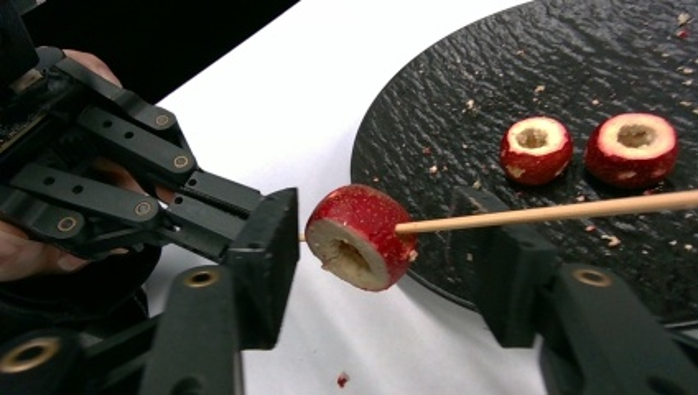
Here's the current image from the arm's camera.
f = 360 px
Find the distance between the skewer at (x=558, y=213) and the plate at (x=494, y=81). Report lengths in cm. 17.9 centimetres
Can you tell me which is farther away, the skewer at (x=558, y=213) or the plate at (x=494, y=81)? The plate
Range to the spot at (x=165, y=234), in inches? 4.7 inches
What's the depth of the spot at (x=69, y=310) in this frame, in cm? 17.5 centimetres
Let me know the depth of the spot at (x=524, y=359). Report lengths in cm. 13.7 centimetres
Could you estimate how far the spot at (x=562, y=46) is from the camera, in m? 0.208 metres
